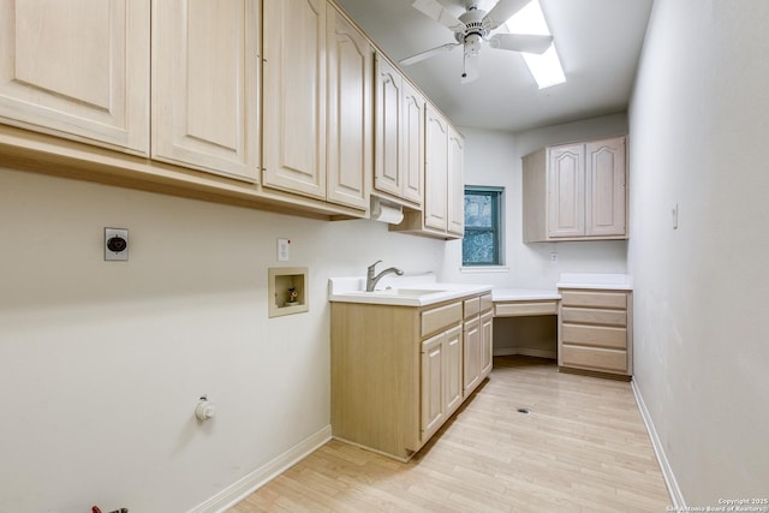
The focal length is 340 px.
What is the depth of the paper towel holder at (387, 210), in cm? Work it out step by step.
Edges: (370, 210), (403, 210)
Physical span: about 22.9 cm
Span in pixels = 403 - 370 = 33 px
Depth = focal length * physical span / span in pixels = 340 * 22.9 / 33 = 235.9 cm
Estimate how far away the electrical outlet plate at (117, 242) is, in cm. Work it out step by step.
Edges: (116, 227), (116, 261)
Physical span: about 12.3 cm
Span in pixels = 261 - 227 = 34 px
Depth = focal length * physical span / span in pixels = 340 * 12.3 / 34 = 123.0 cm
